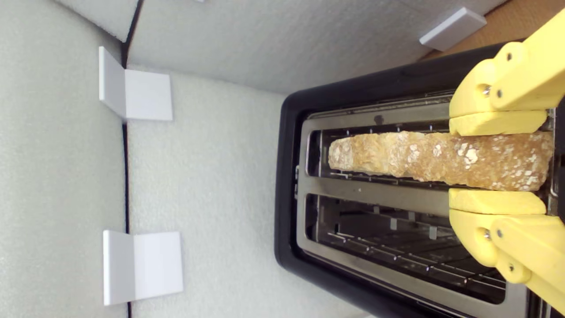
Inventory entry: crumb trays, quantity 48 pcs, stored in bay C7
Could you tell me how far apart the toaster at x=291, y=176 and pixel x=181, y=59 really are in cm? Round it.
The vector from the toaster at x=291, y=176 to pixel x=181, y=59 has a length of 23 cm.
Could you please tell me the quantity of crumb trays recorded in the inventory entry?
The recorded quantity is 48 pcs.
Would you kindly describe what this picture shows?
Two yellow gripper fingers are on either side of a slice of bread at one slot of a black and silver toaster, with pale panels and white brackets nearby.
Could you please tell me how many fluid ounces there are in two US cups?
16 US fluid ounces
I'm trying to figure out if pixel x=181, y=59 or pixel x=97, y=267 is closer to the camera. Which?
In this photo, of pixel x=181, y=59 and pixel x=97, y=267, the one closer to the camera is pixel x=97, y=267.
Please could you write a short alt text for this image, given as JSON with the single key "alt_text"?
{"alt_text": "Yellow gripper fingers around a slice of bread in a two-slot toaster, seen from above"}
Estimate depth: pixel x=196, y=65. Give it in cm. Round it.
Along the camera's viewing axis, pixel x=196, y=65 is 48 cm out.
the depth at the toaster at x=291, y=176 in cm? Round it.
Looking through the camera, the toaster at x=291, y=176 is about 42 cm away.
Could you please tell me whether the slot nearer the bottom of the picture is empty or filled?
It looks empty.
